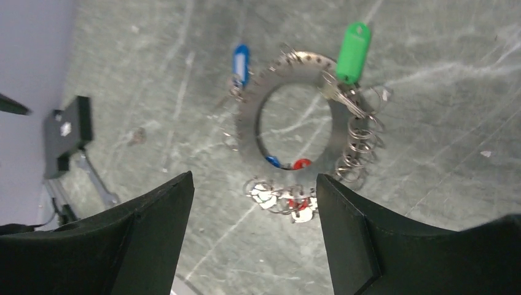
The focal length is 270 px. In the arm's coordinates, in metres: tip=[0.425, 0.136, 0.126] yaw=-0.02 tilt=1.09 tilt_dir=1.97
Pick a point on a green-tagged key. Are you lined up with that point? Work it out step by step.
Green-tagged key: pixel (349, 64)
Going straight down, the gripper lands at: (335, 175)
Gap right in the picture ≈ 0.020 m
Gap up in the picture ≈ 0.091 m
Picture right, in the arm's axes = (cos(yaw), sin(yaw)) = (cos(-0.02), sin(-0.02)) = (1.000, -0.020)
Picture up, in the arm's axes = (-sin(yaw), cos(yaw)) = (0.020, 1.000)
Move = gap right × picture right + gap up × picture up = 0.020 × (1.000, -0.020) + 0.091 × (0.020, 1.000) = (0.022, 0.091) m
Goal = tip + move = (0.425, 0.136) + (0.022, 0.091) = (0.447, 0.227) m
Distance to move = √(0.022² + 0.091²) = 0.094 m
Lined up (within 0.02 m)? 0.094 ≥ 0.02, so no
